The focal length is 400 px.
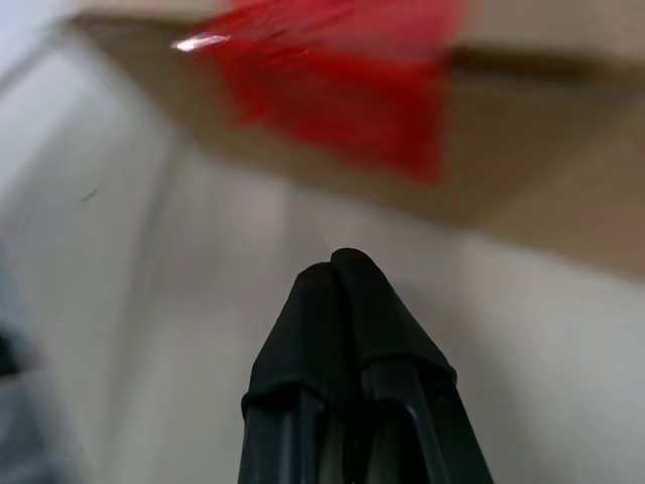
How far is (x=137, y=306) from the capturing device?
143 mm

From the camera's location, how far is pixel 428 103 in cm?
7.2

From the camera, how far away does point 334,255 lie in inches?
3.48

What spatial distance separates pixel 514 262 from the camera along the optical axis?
10.8 cm

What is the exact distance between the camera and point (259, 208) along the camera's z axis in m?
0.14

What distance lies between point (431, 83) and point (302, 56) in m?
0.03

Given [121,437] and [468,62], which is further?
[121,437]

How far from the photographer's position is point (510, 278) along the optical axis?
107 mm

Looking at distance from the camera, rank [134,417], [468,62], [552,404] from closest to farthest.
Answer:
1. [468,62]
2. [552,404]
3. [134,417]

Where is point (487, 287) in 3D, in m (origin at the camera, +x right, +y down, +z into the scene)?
(0.047, 0.013, 0.108)

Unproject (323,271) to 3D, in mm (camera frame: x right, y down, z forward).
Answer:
(2, 7, 82)

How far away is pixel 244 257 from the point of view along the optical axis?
0.450ft

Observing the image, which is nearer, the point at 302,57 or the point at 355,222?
the point at 302,57

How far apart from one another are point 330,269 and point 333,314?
0.01m

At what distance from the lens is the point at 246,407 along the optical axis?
62 mm

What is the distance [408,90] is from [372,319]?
41 mm
